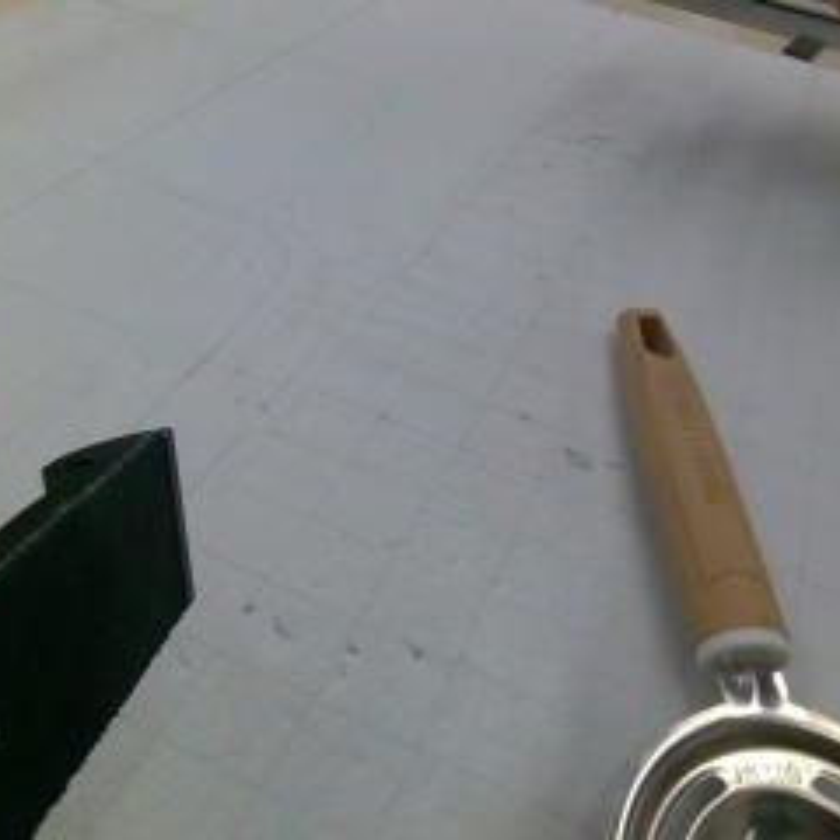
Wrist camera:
Prompt: Scanning sideways across the image, starting from which edge, right or left, would the handle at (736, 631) turn up sooner?
Response: right

Prompt: Drag the handle horizontally toward the nearest side edge of the frame. Which of its sides is at the back, right or left?
Response: left

